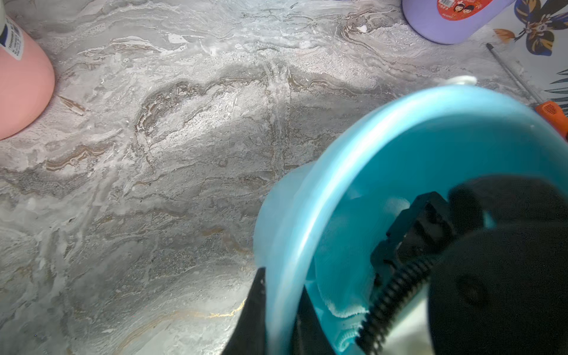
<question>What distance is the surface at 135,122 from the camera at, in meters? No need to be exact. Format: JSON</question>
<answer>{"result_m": 0.27}</answer>
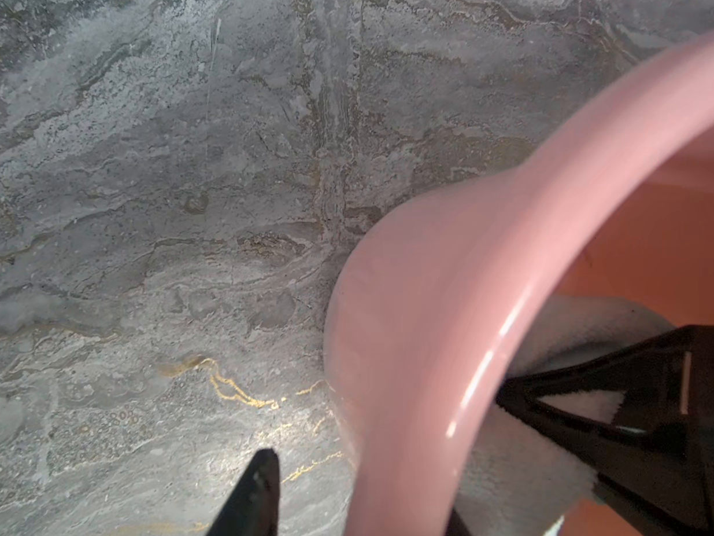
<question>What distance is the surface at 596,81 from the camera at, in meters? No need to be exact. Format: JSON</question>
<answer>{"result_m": 0.28}</answer>
